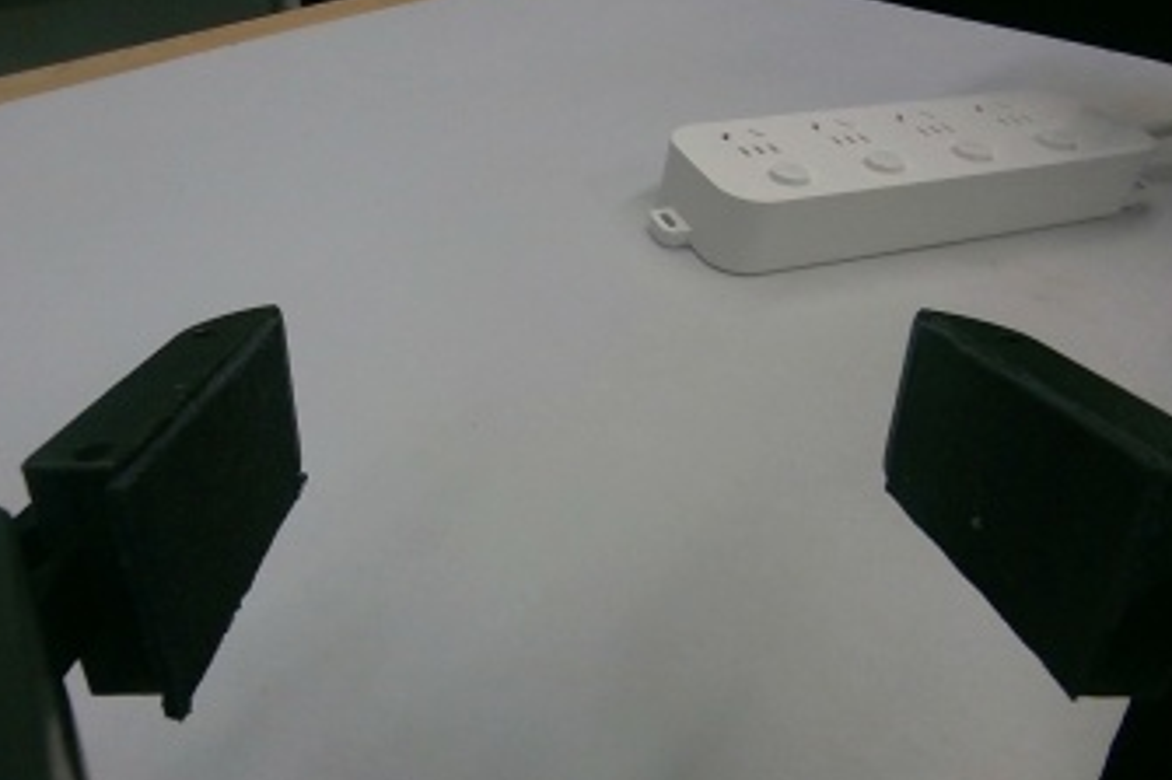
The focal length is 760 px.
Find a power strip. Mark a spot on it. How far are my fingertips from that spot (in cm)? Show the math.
Where the fingertips would meet: pixel (606, 398), depth ≈ 11.2 cm
Power strip: pixel (799, 190), depth ≈ 27.7 cm
Ahead = object depth − fingertip depth = 27.7 − 11.2 = 16.5 cm
Right of the fingertips ≈ 8.5 cm
Down from the fingertips ≈ -7.3 cm
Distance = √(ahead² + right² + down²) = √(16.5² + 8.5² + (-7.3)²) = 19.9 cm
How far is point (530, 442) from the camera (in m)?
0.223
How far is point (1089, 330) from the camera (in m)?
0.268
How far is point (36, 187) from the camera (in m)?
0.341
